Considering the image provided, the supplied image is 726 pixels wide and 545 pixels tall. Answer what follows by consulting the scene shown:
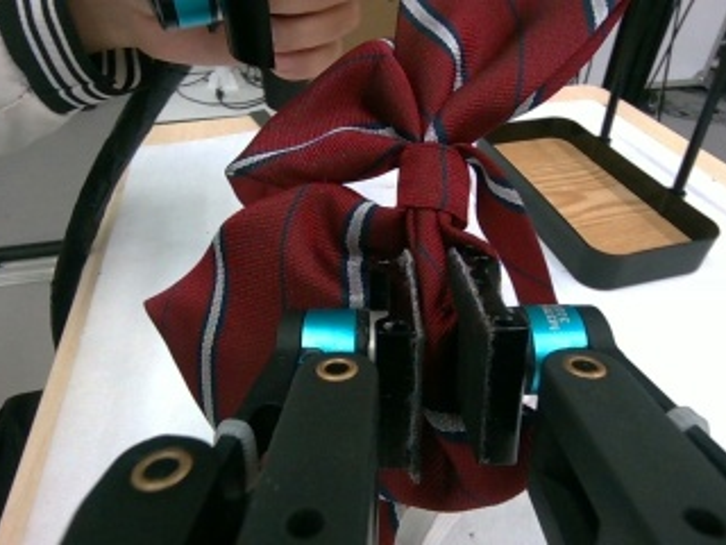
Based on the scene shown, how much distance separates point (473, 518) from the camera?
0.690 feet

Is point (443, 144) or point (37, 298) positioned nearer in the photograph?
point (443, 144)

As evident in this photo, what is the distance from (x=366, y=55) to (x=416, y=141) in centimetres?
2.5

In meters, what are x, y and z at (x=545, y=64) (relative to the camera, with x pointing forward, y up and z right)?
(0.109, 0.047, 0.041)

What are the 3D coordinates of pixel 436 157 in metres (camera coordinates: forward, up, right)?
(0.112, 0.026, 0.017)

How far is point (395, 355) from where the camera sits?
0.265 ft

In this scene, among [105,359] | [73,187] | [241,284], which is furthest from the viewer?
[73,187]

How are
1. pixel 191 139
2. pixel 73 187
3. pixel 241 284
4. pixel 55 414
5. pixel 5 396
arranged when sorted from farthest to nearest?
pixel 73 187 > pixel 5 396 > pixel 191 139 > pixel 55 414 > pixel 241 284

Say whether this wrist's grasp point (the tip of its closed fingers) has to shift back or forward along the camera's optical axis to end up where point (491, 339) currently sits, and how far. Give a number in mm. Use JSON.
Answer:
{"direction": "back", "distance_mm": 36}

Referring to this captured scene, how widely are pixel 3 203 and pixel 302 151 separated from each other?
192.6cm

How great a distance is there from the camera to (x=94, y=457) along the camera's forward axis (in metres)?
0.239

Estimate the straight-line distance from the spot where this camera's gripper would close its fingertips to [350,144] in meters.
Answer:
0.042

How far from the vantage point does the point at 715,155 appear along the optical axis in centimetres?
185.7

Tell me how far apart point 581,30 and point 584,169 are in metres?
0.348

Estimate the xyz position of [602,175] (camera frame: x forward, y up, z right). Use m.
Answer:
(0.412, 0.082, 0.204)

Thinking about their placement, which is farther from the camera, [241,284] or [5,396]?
[5,396]

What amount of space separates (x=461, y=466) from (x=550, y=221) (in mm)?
285

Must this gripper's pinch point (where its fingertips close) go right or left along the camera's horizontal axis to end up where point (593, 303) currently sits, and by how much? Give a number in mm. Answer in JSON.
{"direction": "right", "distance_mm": 135}

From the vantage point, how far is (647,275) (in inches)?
12.47

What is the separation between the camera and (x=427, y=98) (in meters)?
0.116

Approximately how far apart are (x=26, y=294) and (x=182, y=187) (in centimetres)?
114.7

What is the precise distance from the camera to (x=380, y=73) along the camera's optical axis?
4.71 inches

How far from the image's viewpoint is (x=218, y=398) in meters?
0.126

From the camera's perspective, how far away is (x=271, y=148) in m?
0.132

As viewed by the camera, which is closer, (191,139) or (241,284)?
(241,284)

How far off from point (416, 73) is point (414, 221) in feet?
0.125

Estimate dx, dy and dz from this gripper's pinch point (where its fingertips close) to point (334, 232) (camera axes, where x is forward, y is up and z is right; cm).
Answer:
(0.3, 1.5, -1.9)
